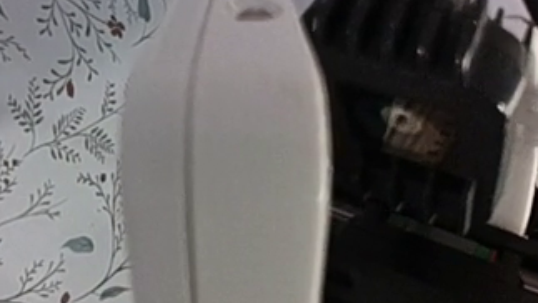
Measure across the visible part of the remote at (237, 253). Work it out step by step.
Actual span ≈ 1.5 cm
Opposite edges: (129, 253), (325, 253)
Apparent span = 325 − 129 = 196 px
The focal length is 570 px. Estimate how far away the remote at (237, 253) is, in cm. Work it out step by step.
Distance from the camera = focal length × actual span / apparent span = 570 × 1.5 / 196 = 4.4 cm
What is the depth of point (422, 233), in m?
0.137
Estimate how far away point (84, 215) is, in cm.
33.5
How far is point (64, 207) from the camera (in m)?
0.322
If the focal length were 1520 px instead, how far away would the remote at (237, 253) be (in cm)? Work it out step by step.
Distance from the camera = focal length × actual span / apparent span = 1520 × 1.5 / 196 = 11.6 cm
